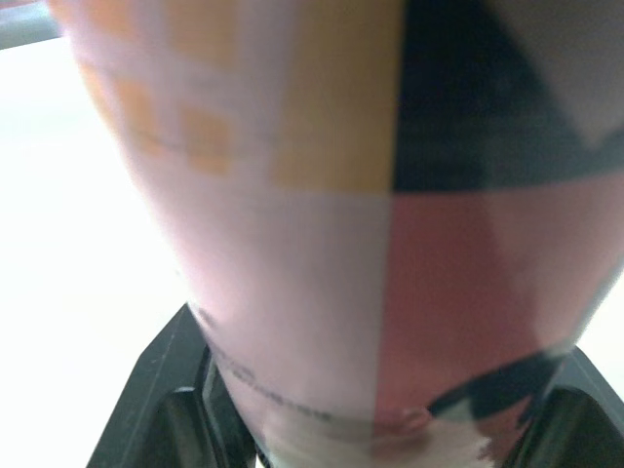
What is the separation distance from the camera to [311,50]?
3.3 cm

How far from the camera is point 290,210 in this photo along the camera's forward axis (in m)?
0.041

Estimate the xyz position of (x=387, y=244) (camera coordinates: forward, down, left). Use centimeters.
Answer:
(4.1, 0.1, -0.8)

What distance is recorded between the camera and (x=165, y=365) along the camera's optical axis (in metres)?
0.063

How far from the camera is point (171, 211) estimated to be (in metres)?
0.048

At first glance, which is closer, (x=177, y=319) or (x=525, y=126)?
(x=525, y=126)

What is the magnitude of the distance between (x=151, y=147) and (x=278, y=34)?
0.021 meters

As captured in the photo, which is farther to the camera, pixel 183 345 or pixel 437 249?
pixel 183 345

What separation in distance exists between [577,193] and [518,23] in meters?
0.020

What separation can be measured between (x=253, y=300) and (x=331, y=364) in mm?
14

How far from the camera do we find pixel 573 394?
0.203ft

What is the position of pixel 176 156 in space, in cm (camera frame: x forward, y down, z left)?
(4.2, -0.9, 1.5)

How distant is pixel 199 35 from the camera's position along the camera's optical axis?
0.113 ft

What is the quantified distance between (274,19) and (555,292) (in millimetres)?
45

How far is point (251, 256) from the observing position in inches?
1.81

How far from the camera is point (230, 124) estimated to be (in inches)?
1.49

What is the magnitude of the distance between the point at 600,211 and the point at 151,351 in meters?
0.068

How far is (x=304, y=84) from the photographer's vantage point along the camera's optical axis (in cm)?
3.4

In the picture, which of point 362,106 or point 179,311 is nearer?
point 362,106

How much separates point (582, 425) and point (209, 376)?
0.062m

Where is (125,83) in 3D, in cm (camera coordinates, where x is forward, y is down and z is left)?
(4.0, -1.6, 2.0)
